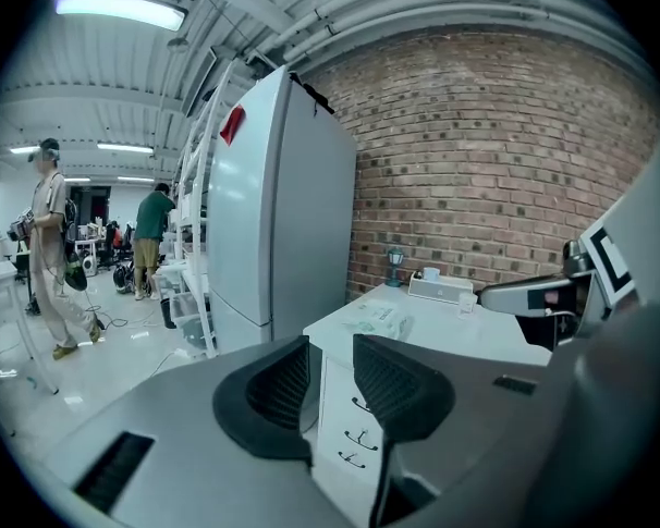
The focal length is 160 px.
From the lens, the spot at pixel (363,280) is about 35.8 inches away.
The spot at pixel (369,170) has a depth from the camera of 31.9 inches.
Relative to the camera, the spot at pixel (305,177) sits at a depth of 20.3 inches.
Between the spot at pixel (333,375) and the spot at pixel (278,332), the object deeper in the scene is the spot at pixel (278,332).
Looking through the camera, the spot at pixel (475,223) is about 22.1 inches away.
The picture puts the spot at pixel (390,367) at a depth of 2.5 inches.
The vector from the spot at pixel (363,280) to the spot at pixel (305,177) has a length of 24.1 inches.
